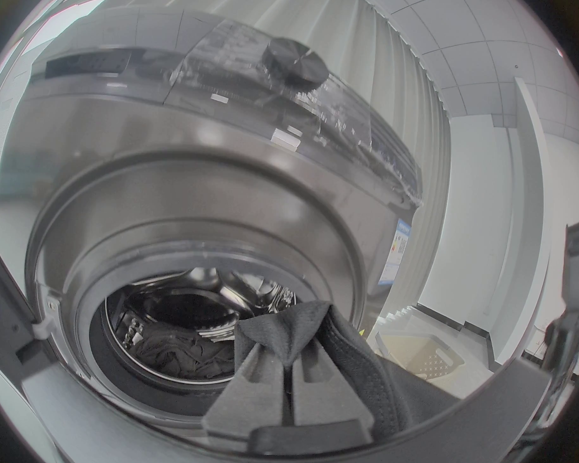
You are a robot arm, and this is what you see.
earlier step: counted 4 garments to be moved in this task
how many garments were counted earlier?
4 garments were counted earlier.
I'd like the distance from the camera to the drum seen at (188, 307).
39.0 cm
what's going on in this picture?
a gripper is holding a dark piece of cloth in front of an open front-loading washing machine that has more dark fabric inside, with a light-coloured basket on the floor nearby.
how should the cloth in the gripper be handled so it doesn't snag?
keep a firm grip on it and move it slowly clear of the door rim.
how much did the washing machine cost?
can't tell from the photo.
